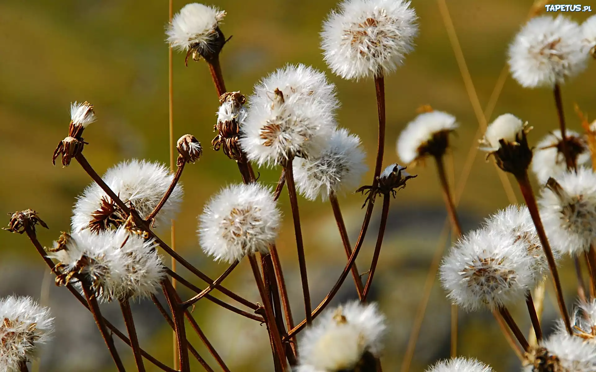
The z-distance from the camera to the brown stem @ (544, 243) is 0.286 m.
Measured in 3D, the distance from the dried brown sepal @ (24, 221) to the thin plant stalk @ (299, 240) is 0.108 m.
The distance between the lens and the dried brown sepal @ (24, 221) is 0.317 m.
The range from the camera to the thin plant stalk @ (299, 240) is 0.298 m.
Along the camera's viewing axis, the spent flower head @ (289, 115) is 0.296 m out.
